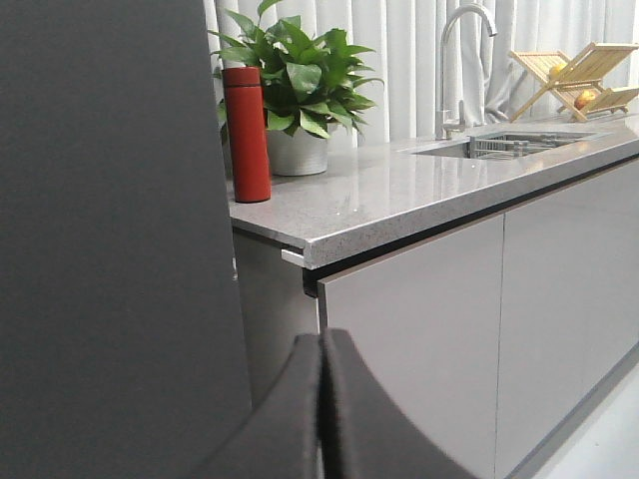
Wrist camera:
Depth comparison of the spot at x=505, y=34 and the spot at x=61, y=287: the farther is the spot at x=505, y=34.
From the viewpoint of this photo, the spot at x=489, y=104 is 2.39m away.
The picture puts the spot at x=609, y=416 at a depth of 1.71m.
Of the spot at x=612, y=185 and the spot at x=273, y=46, the one farther from the camera is the spot at x=612, y=185.
